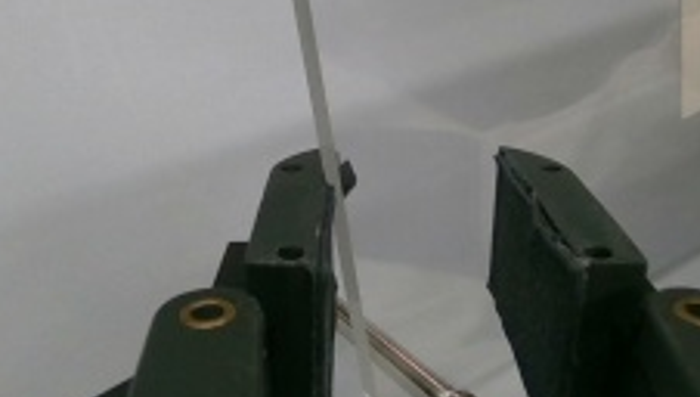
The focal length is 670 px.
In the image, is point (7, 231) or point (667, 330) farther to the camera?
point (7, 231)

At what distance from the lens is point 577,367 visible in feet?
0.262

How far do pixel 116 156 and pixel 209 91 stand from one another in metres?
0.036

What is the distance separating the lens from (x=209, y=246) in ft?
0.557

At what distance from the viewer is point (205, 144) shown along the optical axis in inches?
7.45

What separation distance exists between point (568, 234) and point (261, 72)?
0.145 metres

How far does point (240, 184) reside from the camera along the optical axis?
183mm

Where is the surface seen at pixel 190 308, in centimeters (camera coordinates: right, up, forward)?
(-1.7, -1.2, 7.3)

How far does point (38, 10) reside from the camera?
0.210 m

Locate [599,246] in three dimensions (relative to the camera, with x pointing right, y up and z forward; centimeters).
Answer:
(2.9, -0.6, 7.9)

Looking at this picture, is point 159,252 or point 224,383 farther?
point 159,252

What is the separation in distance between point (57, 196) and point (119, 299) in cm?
3.4

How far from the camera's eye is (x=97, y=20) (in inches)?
8.33

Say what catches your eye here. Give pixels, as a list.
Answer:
- metal pin (410, 370)

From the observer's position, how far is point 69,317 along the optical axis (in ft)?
0.501

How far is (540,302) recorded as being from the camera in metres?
0.089

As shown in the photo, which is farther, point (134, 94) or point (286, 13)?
point (286, 13)

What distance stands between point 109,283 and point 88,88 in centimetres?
6.6
